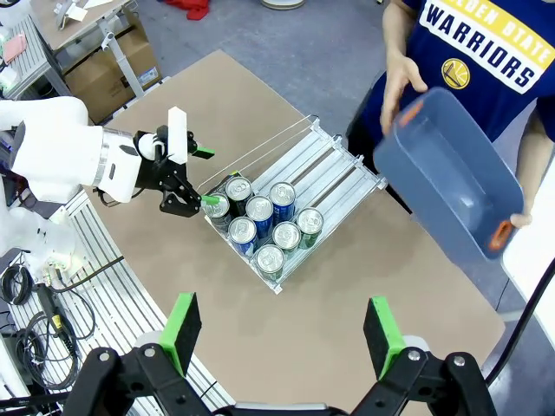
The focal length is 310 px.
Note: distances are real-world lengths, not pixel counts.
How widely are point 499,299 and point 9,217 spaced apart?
2.291 meters

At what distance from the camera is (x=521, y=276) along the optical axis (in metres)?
0.679

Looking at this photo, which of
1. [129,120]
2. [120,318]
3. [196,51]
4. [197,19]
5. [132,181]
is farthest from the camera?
[197,19]

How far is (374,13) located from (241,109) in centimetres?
225.9

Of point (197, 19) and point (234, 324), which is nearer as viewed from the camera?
point (234, 324)

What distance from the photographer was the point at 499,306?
59.51 inches

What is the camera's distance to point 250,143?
0.795 metres

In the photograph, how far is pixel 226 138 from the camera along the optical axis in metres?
0.800

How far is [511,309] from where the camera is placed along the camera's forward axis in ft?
4.898

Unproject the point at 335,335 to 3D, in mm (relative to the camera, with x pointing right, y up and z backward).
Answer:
(127, -259, -641)

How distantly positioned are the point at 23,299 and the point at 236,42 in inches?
82.77

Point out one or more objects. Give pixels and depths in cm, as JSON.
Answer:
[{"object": "blue bin", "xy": [450, 187], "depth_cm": 55.0}, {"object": "dispenser", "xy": [334, 178], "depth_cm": 75.5}]

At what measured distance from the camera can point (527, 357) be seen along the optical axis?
1.350 meters

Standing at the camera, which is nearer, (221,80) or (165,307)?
(165,307)

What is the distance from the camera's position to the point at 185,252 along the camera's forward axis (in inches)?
27.66

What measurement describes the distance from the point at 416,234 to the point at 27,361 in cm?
118.9

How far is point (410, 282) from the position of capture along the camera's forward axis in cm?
67.6

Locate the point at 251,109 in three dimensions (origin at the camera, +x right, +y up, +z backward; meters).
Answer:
(-0.071, 0.298, -0.831)
